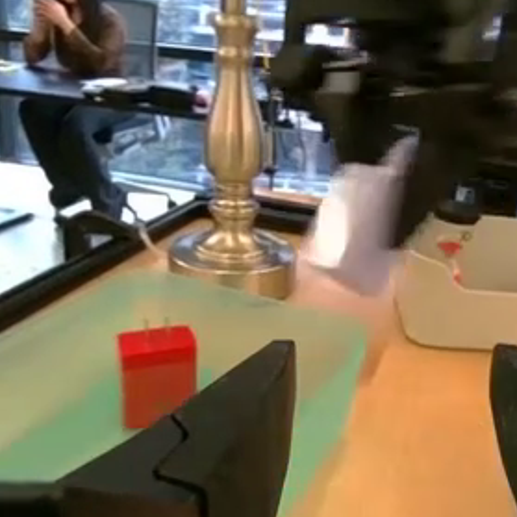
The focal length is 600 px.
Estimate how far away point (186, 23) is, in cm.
329.0
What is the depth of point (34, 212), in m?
3.166
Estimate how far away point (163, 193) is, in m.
3.370
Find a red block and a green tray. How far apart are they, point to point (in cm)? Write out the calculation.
Red block: at (158, 351), depth ≈ 36.8 cm
Green tray: at (6, 416), depth ≈ 36.5 cm
Difference in the image plane ≈ 10.1 cm
Depth difference = 36.8 − 36.5 = 0.3 cm
Total distance = √(difference in the image plane² + depth difference²) = √(10.1² + 0.3²) = 10.1 cm
